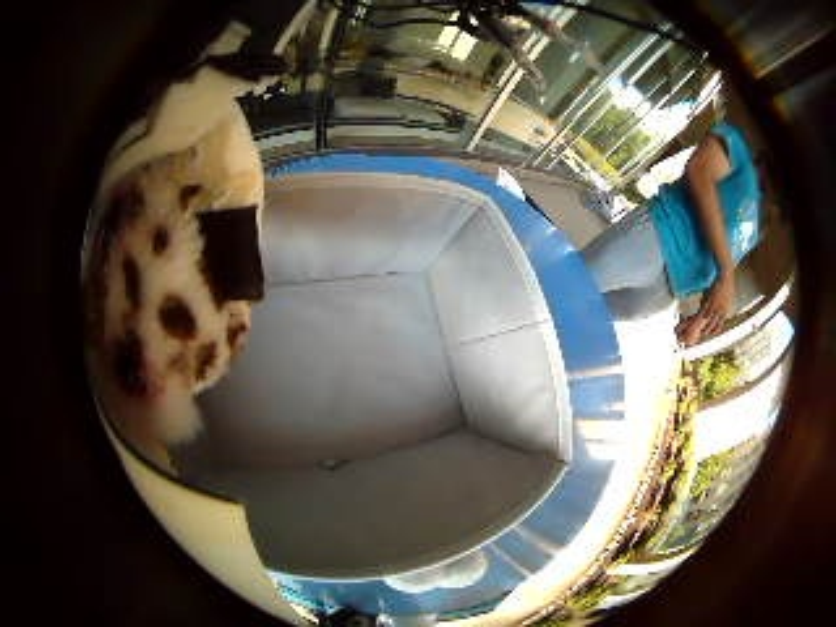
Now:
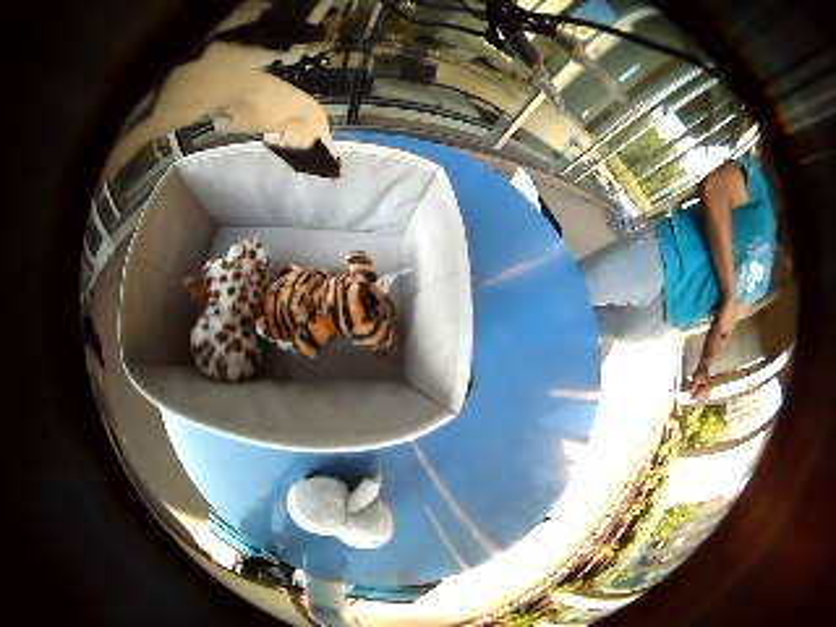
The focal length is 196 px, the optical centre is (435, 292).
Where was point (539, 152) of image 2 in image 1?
[508, 147]
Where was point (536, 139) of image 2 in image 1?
[505, 136]
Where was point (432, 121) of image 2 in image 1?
[402, 133]
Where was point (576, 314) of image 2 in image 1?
[592, 308]
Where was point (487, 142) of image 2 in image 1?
[459, 146]
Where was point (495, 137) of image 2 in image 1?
[465, 139]
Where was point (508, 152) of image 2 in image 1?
[481, 153]
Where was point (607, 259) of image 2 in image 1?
[607, 248]
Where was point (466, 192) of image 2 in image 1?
hidden
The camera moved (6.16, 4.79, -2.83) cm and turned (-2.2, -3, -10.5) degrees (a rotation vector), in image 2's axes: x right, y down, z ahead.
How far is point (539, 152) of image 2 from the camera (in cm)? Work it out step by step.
Same point in image 1: (508, 147)
Lens distortion: too large to triangulate
Depth ~ 179.7 cm
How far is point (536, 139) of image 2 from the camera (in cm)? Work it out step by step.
Same point in image 1: (505, 136)
Lens distortion: too large to triangulate
Depth ~ 189.3 cm
